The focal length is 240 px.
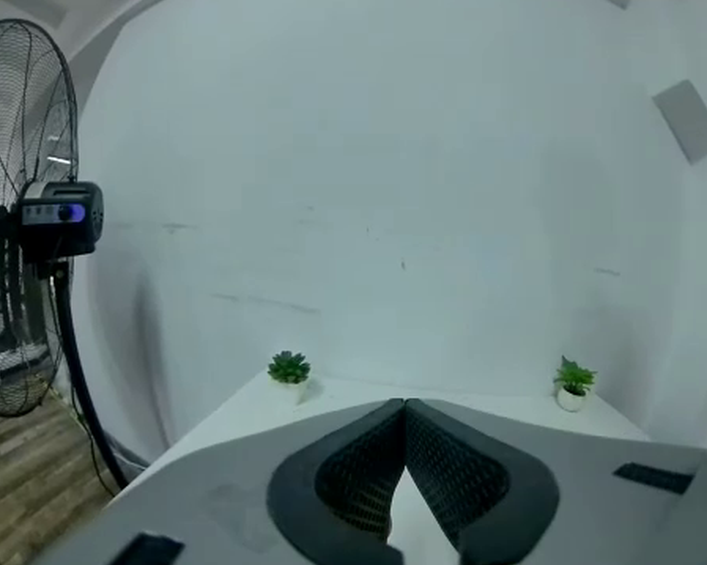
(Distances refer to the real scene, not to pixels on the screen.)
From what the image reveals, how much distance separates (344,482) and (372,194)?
0.430m

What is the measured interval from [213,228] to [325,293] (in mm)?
295

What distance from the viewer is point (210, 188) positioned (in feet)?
1.630

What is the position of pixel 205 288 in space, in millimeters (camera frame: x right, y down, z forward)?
(-339, 13, 519)

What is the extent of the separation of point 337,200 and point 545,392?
0.594 m

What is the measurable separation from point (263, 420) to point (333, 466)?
0.327 m

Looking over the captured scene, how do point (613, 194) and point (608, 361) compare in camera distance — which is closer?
point (613, 194)

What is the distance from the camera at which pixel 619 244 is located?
321 mm

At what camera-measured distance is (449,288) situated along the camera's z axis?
41.3cm

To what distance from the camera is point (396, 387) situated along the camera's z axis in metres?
0.442

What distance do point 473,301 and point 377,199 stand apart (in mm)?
263

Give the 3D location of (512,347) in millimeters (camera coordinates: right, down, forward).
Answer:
(310, 130, 395)

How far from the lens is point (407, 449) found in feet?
0.309

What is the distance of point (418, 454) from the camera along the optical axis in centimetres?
8.7

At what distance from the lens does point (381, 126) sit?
1.349 feet

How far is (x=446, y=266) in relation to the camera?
1.348ft

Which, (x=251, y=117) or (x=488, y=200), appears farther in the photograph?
(x=251, y=117)

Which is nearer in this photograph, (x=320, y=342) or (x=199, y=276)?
(x=320, y=342)

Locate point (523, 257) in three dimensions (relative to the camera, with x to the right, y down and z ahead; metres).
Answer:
(0.319, -0.050, 0.378)

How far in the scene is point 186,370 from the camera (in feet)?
1.829

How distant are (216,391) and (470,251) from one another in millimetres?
662
